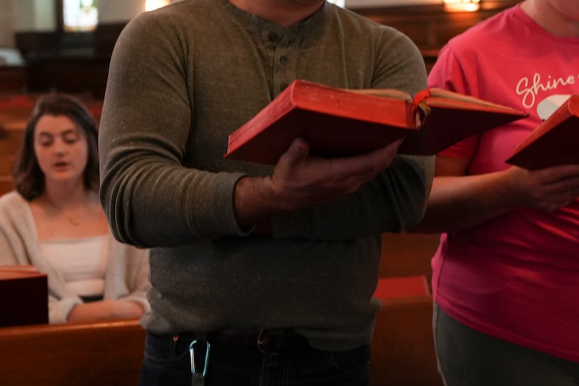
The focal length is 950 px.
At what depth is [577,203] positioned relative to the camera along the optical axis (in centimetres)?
147

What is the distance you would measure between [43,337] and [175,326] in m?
0.93

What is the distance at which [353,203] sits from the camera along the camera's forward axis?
1.17 meters

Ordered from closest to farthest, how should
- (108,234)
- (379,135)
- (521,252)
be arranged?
(379,135)
(521,252)
(108,234)

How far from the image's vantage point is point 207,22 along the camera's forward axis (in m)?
1.20

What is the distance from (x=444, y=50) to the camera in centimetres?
158

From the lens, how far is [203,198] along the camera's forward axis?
1060 millimetres

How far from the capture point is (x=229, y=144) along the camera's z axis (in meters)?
1.08

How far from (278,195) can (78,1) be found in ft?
41.9

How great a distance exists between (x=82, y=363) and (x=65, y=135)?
0.99 m

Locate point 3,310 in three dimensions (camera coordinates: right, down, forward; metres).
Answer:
(-0.62, 0.26, 2.08)

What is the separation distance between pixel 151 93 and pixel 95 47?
11.2 metres

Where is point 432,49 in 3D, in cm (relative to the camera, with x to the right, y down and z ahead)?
(118, -119, 788)

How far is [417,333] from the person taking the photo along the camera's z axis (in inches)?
92.0

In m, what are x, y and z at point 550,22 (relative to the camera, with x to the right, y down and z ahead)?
(0.43, -0.28, 1.56)

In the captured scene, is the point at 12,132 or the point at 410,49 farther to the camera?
the point at 12,132

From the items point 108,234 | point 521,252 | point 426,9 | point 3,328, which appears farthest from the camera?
point 426,9

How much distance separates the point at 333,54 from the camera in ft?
4.03

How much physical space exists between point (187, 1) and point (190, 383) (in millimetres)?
484

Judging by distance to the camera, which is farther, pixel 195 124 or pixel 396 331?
pixel 396 331

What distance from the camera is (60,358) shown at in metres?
2.04

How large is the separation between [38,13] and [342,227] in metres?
13.3

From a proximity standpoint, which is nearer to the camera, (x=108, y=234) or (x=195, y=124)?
(x=195, y=124)
